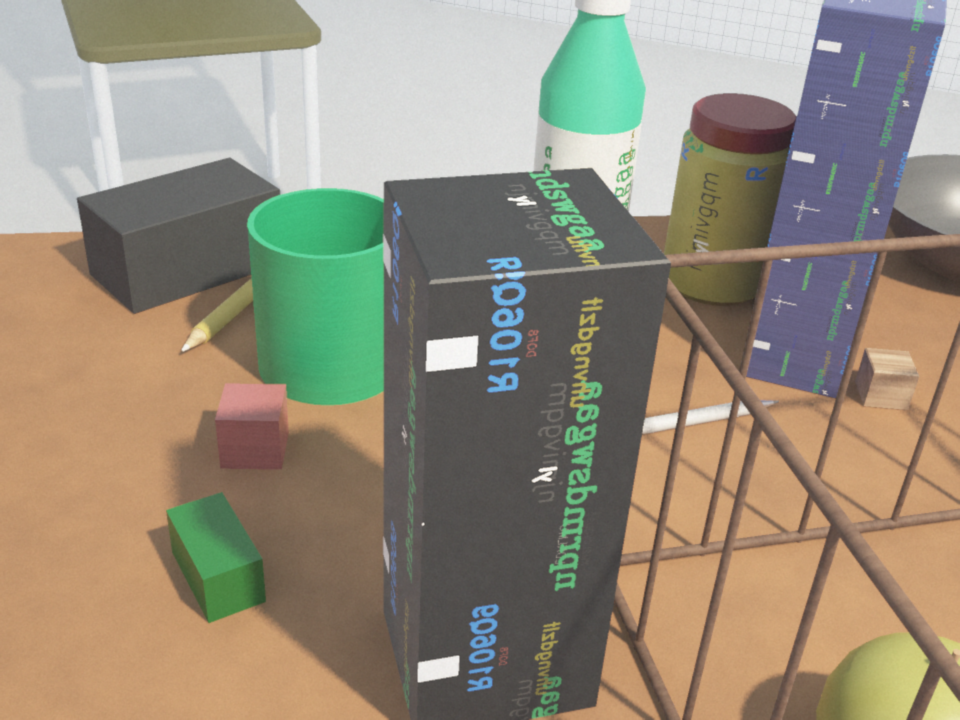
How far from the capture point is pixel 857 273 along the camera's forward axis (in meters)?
0.552

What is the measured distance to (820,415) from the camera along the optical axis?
0.580 m

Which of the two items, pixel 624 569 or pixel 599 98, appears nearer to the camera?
pixel 624 569

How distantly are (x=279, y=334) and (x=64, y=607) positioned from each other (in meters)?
0.170

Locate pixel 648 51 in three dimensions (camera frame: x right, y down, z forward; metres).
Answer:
(0.541, -0.990, 3.481)

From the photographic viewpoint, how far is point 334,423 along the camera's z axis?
1.816 feet

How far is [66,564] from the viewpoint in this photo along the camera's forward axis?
18.22 inches

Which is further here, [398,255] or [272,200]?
[272,200]

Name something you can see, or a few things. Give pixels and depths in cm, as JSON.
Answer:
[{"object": "cube", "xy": [886, 379], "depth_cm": 57.8}, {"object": "jar", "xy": [727, 192], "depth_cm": 62.4}]

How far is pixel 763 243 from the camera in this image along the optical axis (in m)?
0.647

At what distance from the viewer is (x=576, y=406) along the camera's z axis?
327mm

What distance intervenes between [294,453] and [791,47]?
3.243m

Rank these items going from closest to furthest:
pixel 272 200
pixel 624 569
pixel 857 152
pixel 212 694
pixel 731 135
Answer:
pixel 212 694 → pixel 624 569 → pixel 857 152 → pixel 272 200 → pixel 731 135

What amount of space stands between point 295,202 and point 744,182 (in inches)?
9.96

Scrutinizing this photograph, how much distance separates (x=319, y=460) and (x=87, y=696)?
160mm

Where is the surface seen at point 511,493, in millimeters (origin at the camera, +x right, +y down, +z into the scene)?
(10, 42, 340)

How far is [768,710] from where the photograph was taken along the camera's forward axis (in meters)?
0.418

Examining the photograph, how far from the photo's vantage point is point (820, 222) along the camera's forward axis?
0.546 meters
